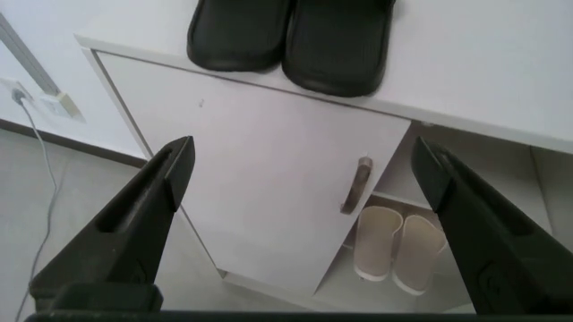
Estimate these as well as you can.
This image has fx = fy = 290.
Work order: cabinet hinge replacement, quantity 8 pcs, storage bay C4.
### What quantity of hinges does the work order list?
8 pcs

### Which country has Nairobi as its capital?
Kenya

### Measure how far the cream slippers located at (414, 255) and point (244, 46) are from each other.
23.2 in

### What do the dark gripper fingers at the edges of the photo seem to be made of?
They look like they are made of black plastic or rubber.

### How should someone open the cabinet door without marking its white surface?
Pull gently by the handle

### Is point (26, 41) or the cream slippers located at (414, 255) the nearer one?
the cream slippers located at (414, 255)

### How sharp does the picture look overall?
Slightly soft and grainy

